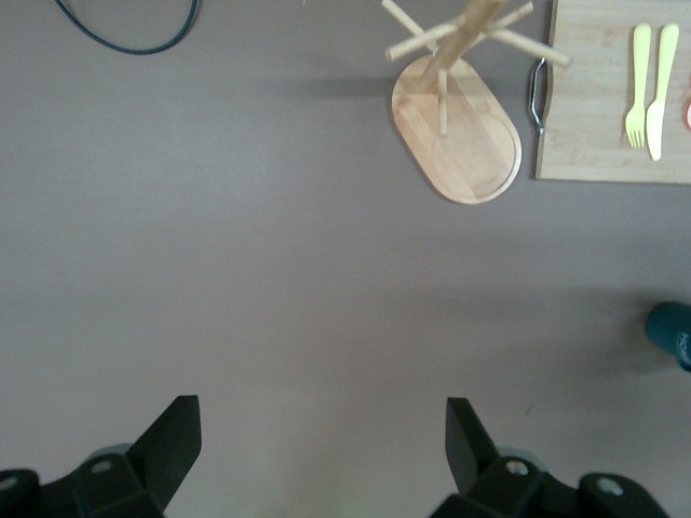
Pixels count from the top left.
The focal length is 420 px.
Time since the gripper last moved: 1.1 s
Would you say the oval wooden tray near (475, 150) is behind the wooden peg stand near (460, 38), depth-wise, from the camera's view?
yes
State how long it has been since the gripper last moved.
1.1 seconds
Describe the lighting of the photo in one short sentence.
The lighting is soft and fairly dim, with faint shadows on the table.
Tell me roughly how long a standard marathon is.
About 42.2 kilometres
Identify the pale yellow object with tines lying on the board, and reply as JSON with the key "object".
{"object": "fork"}
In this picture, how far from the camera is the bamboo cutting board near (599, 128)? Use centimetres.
57
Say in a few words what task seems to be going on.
Possibly arranging kitchen items on a table
